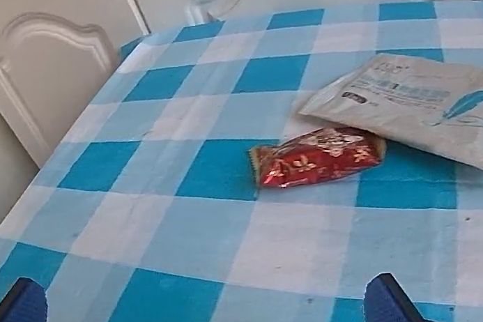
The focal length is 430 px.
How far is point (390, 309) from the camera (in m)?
0.095
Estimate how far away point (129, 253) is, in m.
0.251
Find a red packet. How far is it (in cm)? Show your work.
Location: (324, 155)
Edges: (254, 172), (384, 140)
Size in the image = √((384 - 254)² + (172 - 140)²) = 134 px
Real size ≈ 7.9 cm
Depth = focal length · real size / size in the image = 430 · 7.9 / 134 = 25.4 cm
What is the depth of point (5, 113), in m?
0.752
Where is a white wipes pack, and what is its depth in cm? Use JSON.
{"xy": [451, 111], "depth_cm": 21.9}
